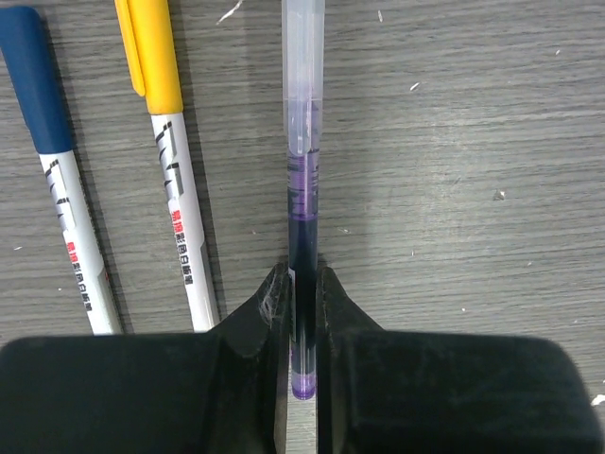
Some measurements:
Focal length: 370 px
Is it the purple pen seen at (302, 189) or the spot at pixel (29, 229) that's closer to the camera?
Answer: The purple pen seen at (302, 189).
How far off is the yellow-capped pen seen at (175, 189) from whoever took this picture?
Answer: About 12.5 centimetres.
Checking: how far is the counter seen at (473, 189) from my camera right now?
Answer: About 13.9 centimetres.
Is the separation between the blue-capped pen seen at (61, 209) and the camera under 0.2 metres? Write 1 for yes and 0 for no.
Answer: 1
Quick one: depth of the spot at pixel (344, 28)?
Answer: About 11.7 centimetres.
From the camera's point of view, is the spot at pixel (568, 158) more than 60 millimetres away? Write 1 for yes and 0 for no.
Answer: 1
